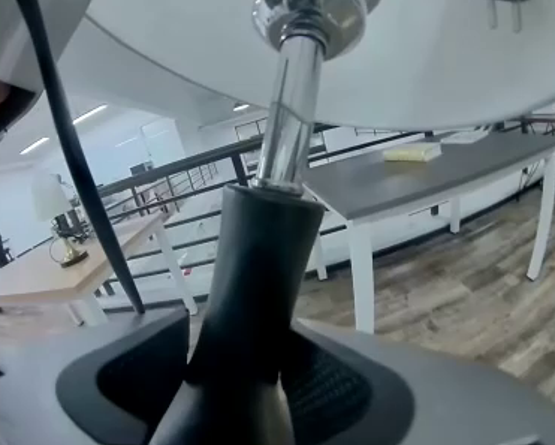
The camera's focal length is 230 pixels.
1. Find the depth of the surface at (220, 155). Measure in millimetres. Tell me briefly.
From the lens, the surface at (220, 155) is about 1358 millimetres away.
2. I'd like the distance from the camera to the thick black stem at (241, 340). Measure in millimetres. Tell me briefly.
From the lens, the thick black stem at (241, 340) is about 81 millimetres away.
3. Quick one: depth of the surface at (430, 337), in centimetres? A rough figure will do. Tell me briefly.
The surface at (430, 337) appears at a camera distance of 97 centimetres.
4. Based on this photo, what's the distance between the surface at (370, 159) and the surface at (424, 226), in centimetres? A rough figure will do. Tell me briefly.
Measured in 3D, the distance from the surface at (370, 159) to the surface at (424, 226) is 89 centimetres.
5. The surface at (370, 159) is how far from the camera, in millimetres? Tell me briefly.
From the lens, the surface at (370, 159) is about 1146 millimetres away.
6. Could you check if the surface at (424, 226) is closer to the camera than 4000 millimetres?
Yes
